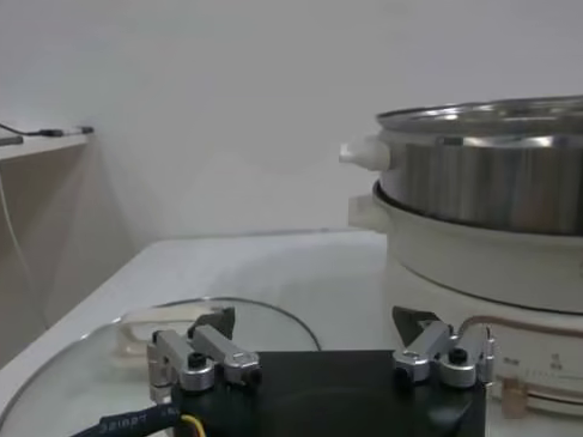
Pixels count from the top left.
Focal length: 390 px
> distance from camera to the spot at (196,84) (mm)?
I'd say 676 mm.
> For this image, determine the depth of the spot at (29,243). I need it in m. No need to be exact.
It's roughly 0.80 m from the lens.
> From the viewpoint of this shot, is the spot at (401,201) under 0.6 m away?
Yes.
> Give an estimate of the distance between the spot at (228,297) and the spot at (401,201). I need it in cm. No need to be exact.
Just about 28 cm.
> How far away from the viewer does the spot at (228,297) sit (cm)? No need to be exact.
Roughly 51 cm.
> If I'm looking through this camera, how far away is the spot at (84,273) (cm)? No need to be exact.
Somewhere near 80 cm.
